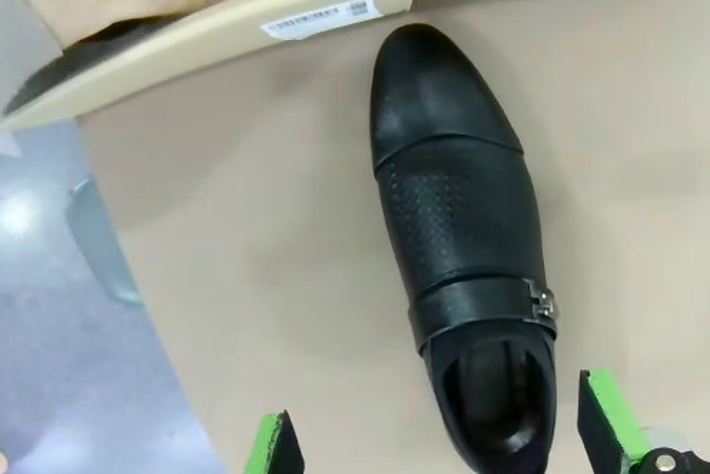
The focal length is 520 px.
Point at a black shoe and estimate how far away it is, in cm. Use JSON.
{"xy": [460, 209], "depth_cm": 26.6}
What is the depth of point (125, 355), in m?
1.476
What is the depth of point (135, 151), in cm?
32.4
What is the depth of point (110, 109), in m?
0.314
